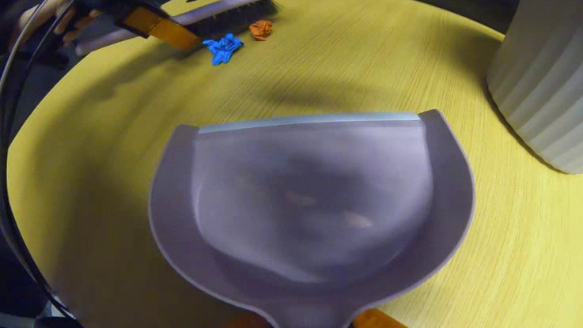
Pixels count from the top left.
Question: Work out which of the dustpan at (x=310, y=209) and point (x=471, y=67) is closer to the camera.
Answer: dustpan at (x=310, y=209)

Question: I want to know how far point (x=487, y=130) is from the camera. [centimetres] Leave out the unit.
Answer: 18.8

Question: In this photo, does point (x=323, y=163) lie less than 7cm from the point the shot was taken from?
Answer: No.

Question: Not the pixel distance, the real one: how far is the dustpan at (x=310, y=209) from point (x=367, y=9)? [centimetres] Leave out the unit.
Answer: 37.5

